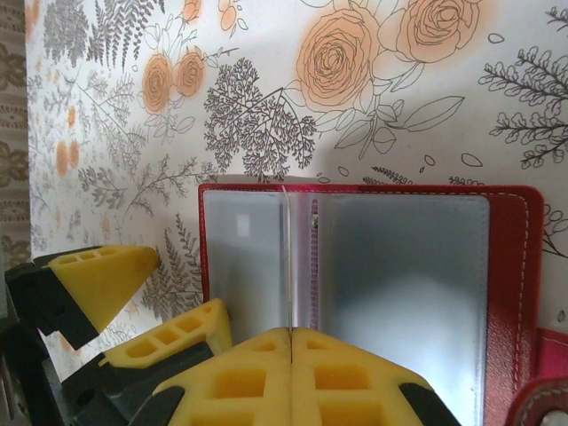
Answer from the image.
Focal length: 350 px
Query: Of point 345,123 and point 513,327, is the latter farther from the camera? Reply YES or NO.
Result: NO.
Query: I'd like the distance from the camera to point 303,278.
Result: Roughly 15.0 centimetres from the viewpoint.
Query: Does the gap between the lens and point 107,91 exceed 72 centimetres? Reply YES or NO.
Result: NO.
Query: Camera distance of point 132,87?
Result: Its depth is about 26.1 centimetres.
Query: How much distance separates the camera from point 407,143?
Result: About 12.3 centimetres.
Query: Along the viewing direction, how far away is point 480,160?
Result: Around 10.8 centimetres.
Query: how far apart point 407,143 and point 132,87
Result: 22.3 centimetres
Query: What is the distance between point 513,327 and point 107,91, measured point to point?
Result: Close to 32.1 centimetres.
